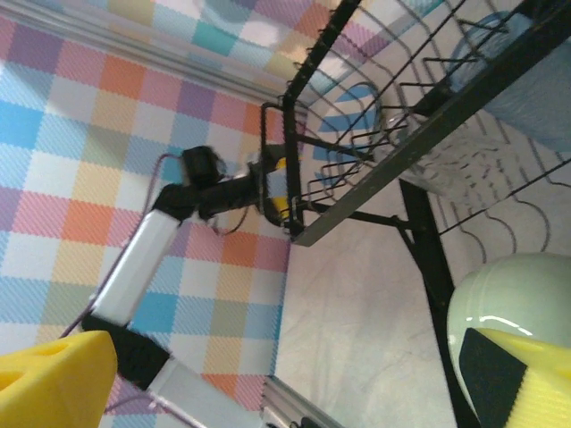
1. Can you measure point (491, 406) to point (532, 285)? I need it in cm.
19.1 cm
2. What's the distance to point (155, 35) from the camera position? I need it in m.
0.787 m
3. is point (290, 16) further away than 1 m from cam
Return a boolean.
false
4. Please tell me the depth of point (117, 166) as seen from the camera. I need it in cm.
79.4 cm
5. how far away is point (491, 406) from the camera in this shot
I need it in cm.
8.1 cm
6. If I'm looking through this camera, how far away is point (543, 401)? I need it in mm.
65 mm
